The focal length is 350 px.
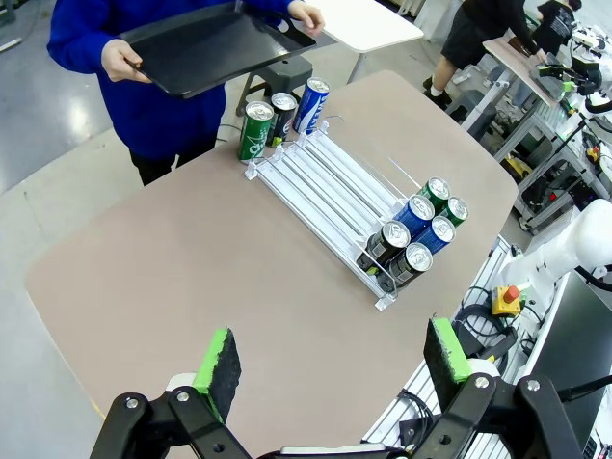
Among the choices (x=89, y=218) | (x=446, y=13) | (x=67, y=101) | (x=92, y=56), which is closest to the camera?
(x=92, y=56)

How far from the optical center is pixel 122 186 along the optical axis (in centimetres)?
154.5

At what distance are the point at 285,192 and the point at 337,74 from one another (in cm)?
214.6

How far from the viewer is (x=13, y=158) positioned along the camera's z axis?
1412 millimetres

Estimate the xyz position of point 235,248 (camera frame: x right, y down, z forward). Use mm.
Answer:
(-125, 33, 609)

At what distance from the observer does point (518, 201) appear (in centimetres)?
220.8

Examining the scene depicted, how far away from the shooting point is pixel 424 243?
0.602 meters

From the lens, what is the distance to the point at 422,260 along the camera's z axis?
554 millimetres

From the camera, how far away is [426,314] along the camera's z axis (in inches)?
25.75

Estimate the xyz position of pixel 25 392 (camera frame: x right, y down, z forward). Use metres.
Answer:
(-1.140, 0.659, 0.964)

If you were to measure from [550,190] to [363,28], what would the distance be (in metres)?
1.941

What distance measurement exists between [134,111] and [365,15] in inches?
42.90

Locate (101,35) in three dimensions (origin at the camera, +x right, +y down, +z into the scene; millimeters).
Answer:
(-404, -386, 530)

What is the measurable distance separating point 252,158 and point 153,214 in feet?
0.748

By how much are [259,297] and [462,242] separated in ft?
1.639

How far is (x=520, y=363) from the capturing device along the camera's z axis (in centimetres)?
82.1

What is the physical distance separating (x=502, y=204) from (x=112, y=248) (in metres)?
0.983

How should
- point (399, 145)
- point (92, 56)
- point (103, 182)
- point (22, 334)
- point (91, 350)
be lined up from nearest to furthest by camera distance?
point (91, 350) → point (92, 56) → point (399, 145) → point (22, 334) → point (103, 182)

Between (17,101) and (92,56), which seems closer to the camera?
(92,56)

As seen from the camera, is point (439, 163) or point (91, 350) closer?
point (91, 350)

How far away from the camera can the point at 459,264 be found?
74.1cm

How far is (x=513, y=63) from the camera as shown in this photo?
166.7 cm
